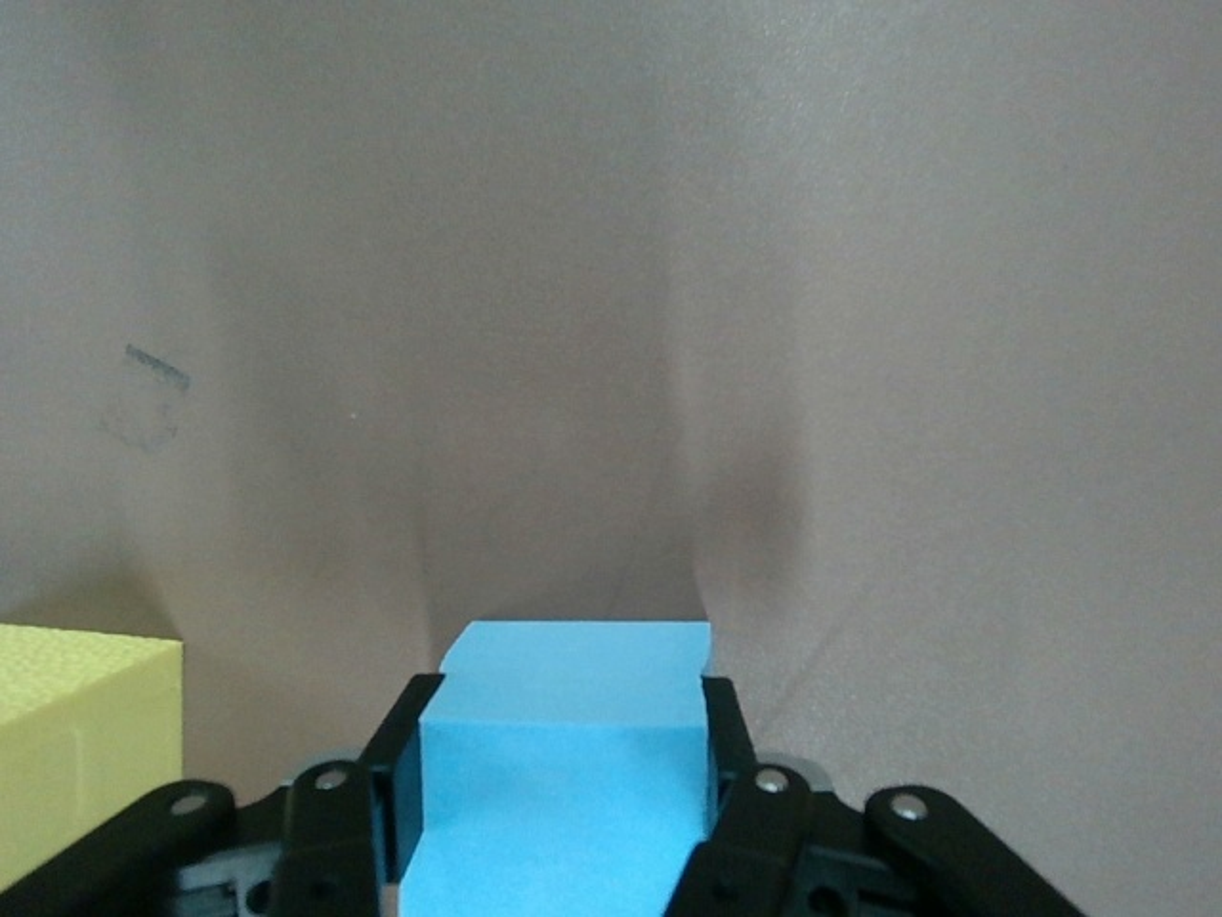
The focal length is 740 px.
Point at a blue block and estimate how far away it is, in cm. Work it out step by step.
Pixel: (562, 726)
Edge pixels: (422, 769), (709, 769)
Size in the image = 709 - 422 = 287 px
Physical size ≈ 5.1 cm
Depth = focal length × physical size / size in the image = 740 × 5.1 / 287 = 13.1 cm
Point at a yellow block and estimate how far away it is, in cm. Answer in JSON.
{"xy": [90, 702], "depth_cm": 17.0}
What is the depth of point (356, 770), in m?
0.119
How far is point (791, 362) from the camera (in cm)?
17.9
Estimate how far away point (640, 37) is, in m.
0.178
